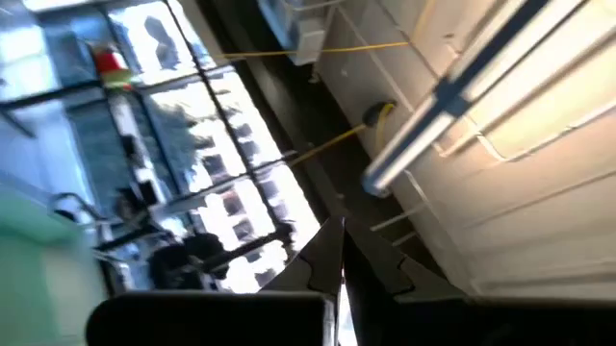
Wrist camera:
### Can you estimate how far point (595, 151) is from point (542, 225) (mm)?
approximately 726 millimeters

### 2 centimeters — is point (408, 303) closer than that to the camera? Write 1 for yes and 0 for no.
0

